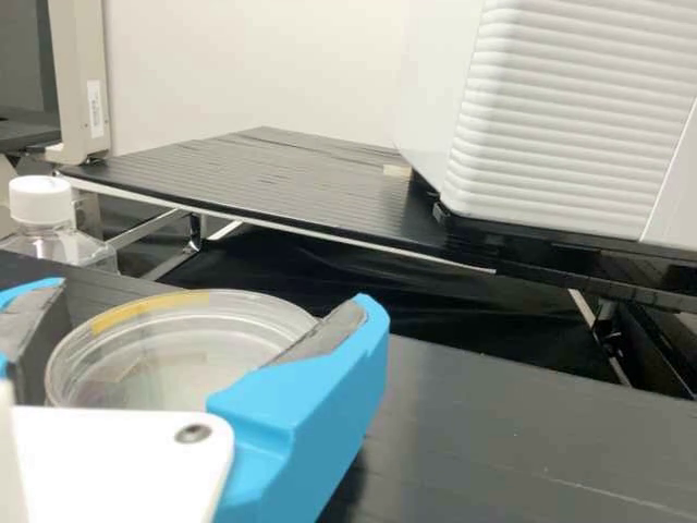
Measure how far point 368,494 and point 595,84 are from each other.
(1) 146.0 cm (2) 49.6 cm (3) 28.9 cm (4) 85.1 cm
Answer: (3)
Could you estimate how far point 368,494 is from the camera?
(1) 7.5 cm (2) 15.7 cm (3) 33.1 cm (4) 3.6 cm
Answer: (2)
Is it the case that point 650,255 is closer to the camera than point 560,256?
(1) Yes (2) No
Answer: (1)
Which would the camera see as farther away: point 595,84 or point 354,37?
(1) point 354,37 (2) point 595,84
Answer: (1)
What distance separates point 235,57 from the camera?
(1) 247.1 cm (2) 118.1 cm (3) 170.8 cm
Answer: (2)
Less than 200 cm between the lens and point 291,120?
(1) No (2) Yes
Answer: (2)
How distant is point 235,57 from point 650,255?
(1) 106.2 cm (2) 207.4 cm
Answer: (1)
